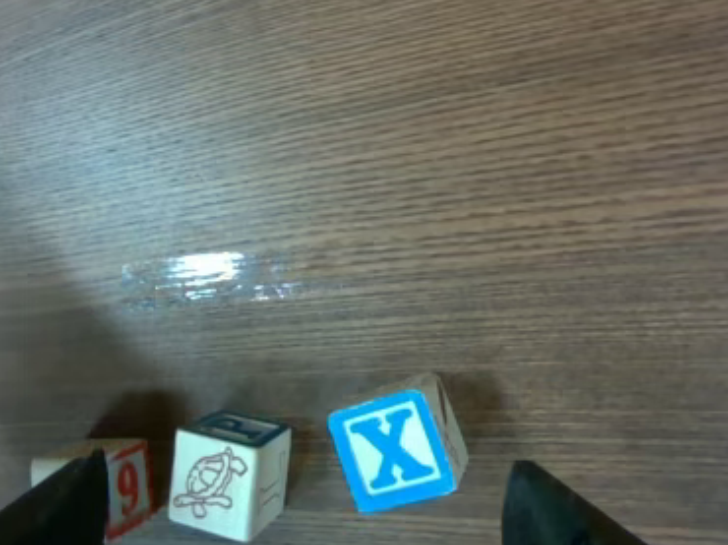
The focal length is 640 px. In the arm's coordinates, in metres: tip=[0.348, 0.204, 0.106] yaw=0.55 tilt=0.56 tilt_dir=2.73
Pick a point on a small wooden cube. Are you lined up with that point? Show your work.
Small wooden cube: pixel (396, 429)
Where the gripper would land: (413, 391)
Gap right in the image ≈ -0.005 m
Gap up in the image ≈ -0.011 m
Image right, in the arm's axes = (cos(yaw), sin(yaw)) = (cos(0.55), sin(0.55)) = (0.853, 0.523)
Image up, in the arm's axes = (-sin(yaw), cos(yaw)) = (-0.523, 0.853)
Move = gap right · image right + gap up · image up = -0.005 · (0.853, 0.523) + (-0.011) · (-0.523, 0.853) = (0.001, -0.012) m
Goal = tip + move = (0.348, 0.204) + (0.001, -0.012) = (0.349, 0.192) m
Length of the move = √(0.001² + (-0.012)²) = 0.012 m
Lined up (within 0.02 m)? 0.012 < 0.02, so yes
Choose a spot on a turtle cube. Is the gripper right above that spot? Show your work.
Turtle cube: pixel (229, 473)
Where the gripper would land: (413, 391)
Gap right in the image ≈ -0.057 m
Gap up in the image ≈ -0.030 m
Image right, in the arm's axes = (cos(yaw), sin(yaw)) = (cos(0.55), sin(0.55)) = (0.853, 0.523)
Image up, in the arm's axes = (-sin(yaw), cos(yaw)) = (-0.523, 0.853)
Move = gap right · image right + gap up · image up = -0.057 · (0.853, 0.523) + (-0.030) · (-0.523, 0.853) = (-0.033, -0.055) m
Goal = tip + move = (0.348, 0.204) + (-0.033, -0.055) = (0.315, 0.149) m
Length of the move = √((-0.033)² + (-0.055)²) = 0.064 m
Lined up (within 0.02 m)? 0.064 ≥ 0.02, so no
